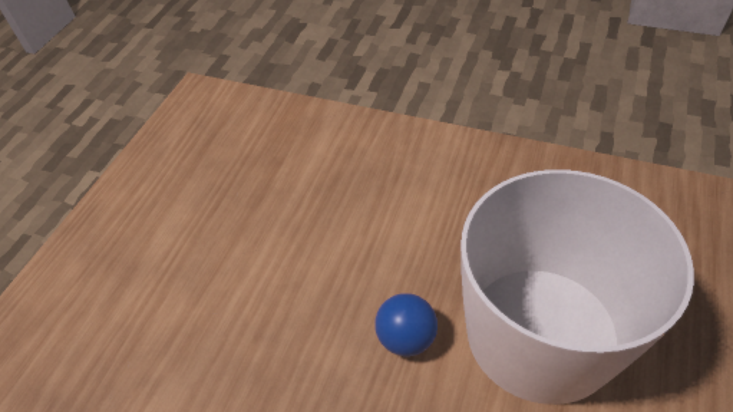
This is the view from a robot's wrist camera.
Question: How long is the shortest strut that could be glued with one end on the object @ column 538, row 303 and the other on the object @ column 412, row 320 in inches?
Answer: 0.7 inches

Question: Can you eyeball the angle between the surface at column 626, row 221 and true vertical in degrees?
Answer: 5 degrees

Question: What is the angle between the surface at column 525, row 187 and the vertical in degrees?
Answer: 4 degrees

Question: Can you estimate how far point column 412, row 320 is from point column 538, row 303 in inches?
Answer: 3.8 inches

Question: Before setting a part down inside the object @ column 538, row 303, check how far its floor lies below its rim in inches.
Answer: 3.5 inches

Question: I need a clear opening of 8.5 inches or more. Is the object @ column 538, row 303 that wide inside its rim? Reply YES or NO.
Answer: NO

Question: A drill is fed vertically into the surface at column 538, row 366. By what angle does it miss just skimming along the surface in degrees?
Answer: 6 degrees

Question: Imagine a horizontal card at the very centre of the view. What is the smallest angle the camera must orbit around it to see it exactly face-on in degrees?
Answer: 40 degrees

